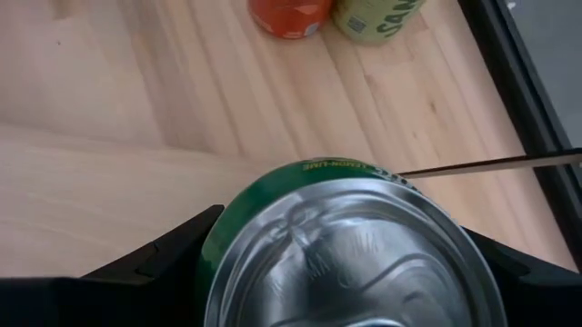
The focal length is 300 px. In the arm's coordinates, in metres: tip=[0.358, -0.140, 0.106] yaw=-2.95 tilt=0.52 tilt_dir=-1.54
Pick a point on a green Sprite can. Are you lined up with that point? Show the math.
Green Sprite can: pixel (334, 251)
Where the gripper would land: (317, 216)
Error right in the image ≈ -0.006 m, after correcting for the viewing angle (in raw pixels, the point is right of the landing spot)
Error up in the image ≈ -0.006 m
Image right, in the arm's axes = (cos(yaw), sin(yaw)) = (cos(-2.95), sin(-2.95)) = (-0.982, -0.190)
Image up, in the arm's axes = (-sin(yaw), cos(yaw)) = (0.190, -0.982)
Move = error right × image right + error up × image up = -0.006 × (-0.982, -0.190) + (-0.006) × (0.190, -0.982) = (0.005, 0.007) m
Target = tip + move = (0.358, -0.140) + (0.005, 0.007) = (0.363, -0.133) m
Length of the move = √(0.005² + 0.007²) = 0.009 m
Lined up (within 0.02 m)? 0.009 < 0.02, so yes
